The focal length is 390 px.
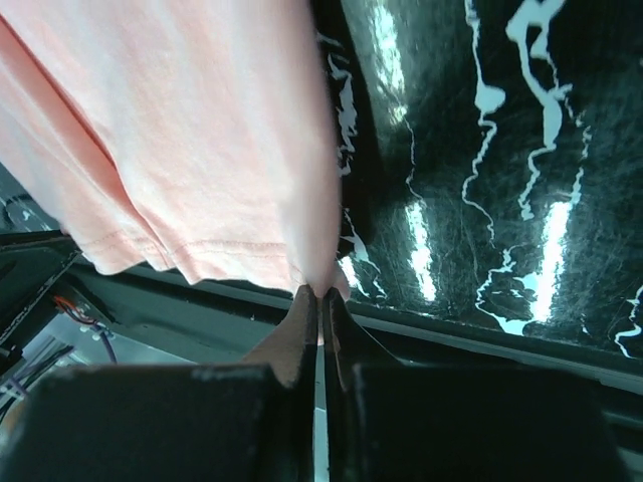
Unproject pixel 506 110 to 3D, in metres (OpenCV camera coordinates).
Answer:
(0.046, -0.034, 0.098)

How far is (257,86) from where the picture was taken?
11.7 cm

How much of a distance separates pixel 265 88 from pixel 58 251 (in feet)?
0.662

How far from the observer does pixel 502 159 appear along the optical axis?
4.26 inches

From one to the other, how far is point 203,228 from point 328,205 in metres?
0.079

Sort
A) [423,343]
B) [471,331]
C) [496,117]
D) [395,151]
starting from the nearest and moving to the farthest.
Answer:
[496,117], [395,151], [471,331], [423,343]

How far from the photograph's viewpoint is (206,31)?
0.384ft

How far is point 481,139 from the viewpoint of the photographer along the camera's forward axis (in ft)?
0.350

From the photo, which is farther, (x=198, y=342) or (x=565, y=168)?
(x=198, y=342)

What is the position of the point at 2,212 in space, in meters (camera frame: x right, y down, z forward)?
(-0.276, -0.028, 0.333)

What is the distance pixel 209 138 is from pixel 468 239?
101mm

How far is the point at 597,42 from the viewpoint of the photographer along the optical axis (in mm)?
81

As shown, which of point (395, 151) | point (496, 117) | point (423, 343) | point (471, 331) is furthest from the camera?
point (423, 343)

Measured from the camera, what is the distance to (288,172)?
5.23 inches

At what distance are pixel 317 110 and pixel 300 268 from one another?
0.058m

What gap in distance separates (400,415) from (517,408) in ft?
0.033

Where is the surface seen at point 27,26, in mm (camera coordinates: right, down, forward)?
(-114, -84, 149)

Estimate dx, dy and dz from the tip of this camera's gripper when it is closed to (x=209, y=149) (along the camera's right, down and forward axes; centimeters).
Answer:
(-4.3, -5.6, 0.2)

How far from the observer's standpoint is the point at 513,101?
0.096 meters

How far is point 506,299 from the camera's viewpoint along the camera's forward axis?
14.7cm

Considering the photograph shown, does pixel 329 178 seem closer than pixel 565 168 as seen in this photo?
No

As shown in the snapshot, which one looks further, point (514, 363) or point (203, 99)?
point (514, 363)

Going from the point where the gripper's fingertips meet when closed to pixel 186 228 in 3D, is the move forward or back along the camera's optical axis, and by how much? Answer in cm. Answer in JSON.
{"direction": "forward", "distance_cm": 4.4}

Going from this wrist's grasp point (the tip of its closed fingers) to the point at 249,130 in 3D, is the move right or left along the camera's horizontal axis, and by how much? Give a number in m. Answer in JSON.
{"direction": "left", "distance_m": 0.024}

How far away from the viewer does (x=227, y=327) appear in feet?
0.959

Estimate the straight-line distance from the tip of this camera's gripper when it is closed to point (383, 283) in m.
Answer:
0.036

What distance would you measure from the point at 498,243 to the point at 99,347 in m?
0.586
